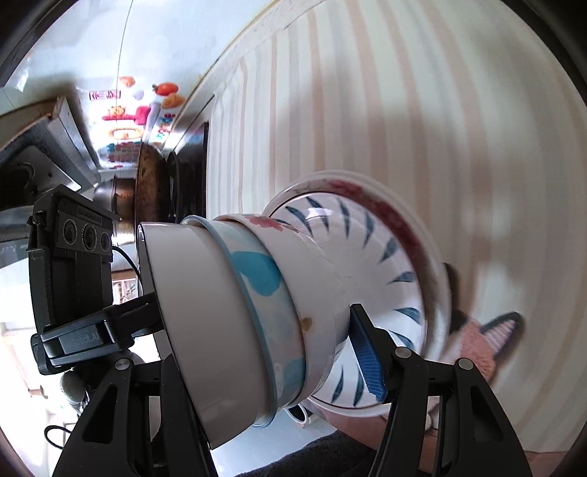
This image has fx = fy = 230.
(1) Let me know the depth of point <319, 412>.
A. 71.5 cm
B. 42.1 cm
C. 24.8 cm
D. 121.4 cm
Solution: C.
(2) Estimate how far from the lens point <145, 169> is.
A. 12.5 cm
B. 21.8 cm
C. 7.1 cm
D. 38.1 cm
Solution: D.
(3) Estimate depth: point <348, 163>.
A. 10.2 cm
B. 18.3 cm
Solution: B.
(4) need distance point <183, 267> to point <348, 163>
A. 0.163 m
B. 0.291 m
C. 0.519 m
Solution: A.
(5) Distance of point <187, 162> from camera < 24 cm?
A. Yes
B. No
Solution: B.
